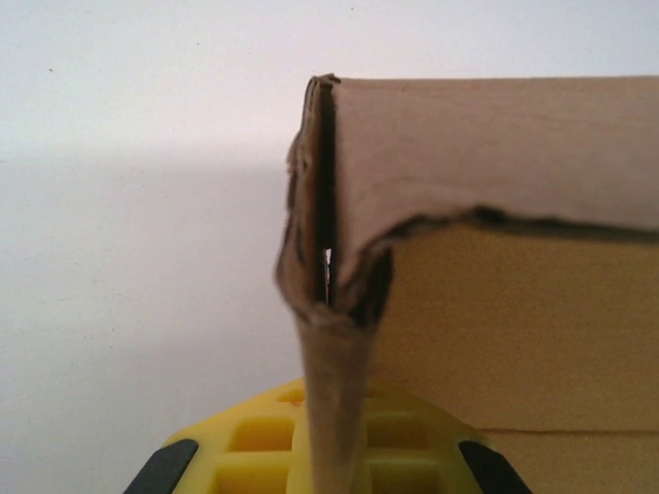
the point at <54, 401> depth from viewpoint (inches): 4.8
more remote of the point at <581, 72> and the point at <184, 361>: point at <581, 72>
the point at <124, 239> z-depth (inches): 6.2
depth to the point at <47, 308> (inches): 5.4
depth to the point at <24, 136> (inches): 7.0
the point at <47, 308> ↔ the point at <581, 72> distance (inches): 13.4
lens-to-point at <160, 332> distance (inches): 5.5
